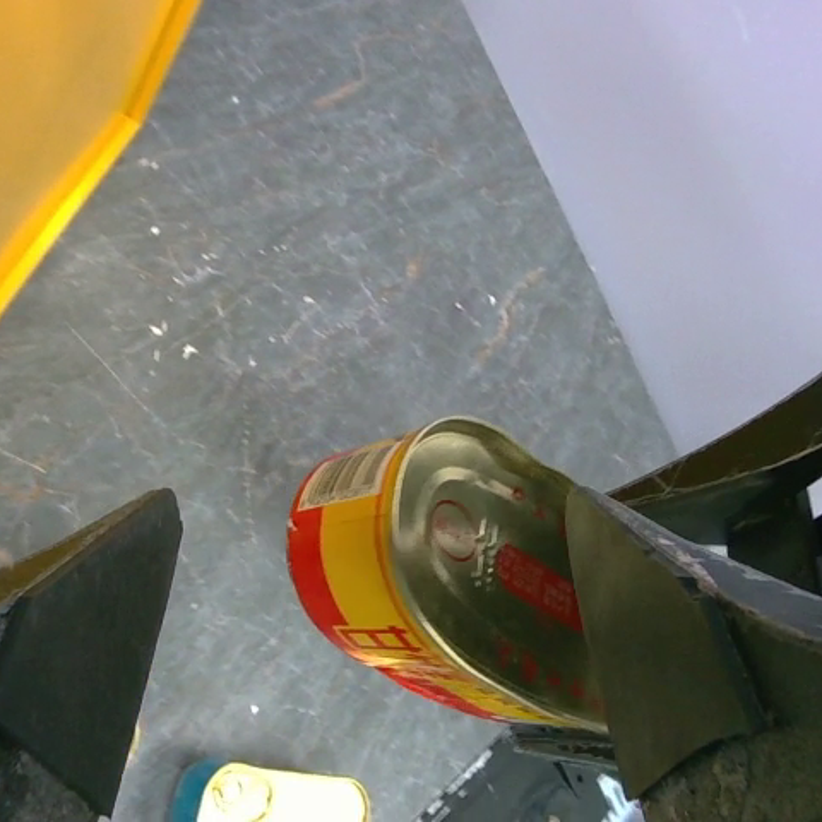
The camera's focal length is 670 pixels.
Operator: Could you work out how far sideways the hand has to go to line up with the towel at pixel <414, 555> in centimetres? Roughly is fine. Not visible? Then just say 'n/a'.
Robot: n/a
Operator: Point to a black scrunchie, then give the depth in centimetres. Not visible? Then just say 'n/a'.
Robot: n/a
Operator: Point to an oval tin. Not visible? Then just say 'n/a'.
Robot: <456, 581>
